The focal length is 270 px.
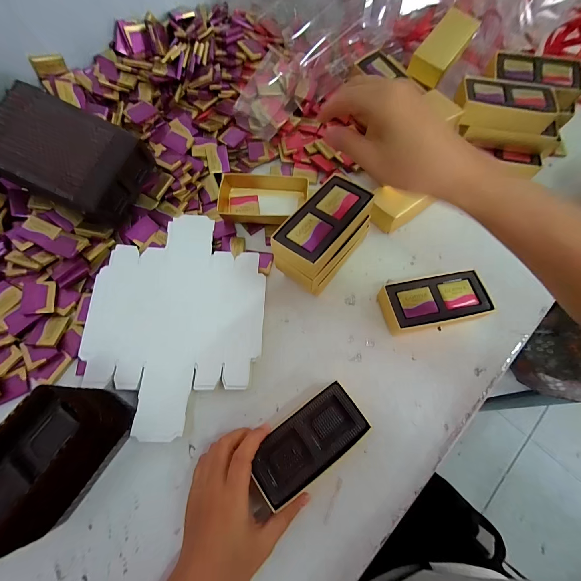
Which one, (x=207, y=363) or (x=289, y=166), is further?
(x=289, y=166)

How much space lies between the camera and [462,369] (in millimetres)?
307

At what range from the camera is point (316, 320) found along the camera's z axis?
1.091 ft

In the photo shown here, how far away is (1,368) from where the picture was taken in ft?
1.01

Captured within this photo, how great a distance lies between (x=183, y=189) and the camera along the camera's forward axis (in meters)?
0.38

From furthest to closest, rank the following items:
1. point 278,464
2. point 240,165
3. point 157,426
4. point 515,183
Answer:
point 240,165
point 157,426
point 278,464
point 515,183

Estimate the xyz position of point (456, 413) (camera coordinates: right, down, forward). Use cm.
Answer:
(17.7, 13.2, 28.9)

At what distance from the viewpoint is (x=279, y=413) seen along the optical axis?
0.959 feet

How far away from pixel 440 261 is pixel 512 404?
0.65m

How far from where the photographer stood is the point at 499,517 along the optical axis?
88.7 cm

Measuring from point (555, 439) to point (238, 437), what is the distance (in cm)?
109.6

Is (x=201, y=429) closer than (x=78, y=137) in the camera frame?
Yes

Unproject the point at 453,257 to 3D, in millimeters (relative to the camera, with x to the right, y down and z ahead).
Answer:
(220, -44, 364)

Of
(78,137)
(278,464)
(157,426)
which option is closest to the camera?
(278,464)

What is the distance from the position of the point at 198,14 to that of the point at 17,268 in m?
0.47

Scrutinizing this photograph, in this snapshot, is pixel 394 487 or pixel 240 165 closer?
pixel 394 487

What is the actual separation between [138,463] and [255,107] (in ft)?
1.64

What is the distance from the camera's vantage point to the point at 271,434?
0.25 metres

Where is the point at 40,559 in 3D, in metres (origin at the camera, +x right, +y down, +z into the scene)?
(-0.230, 0.247, 0.248)

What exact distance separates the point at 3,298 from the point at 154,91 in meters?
0.35

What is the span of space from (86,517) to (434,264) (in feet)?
1.55

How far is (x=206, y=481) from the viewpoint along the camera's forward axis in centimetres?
23.8

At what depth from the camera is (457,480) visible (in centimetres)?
89.4
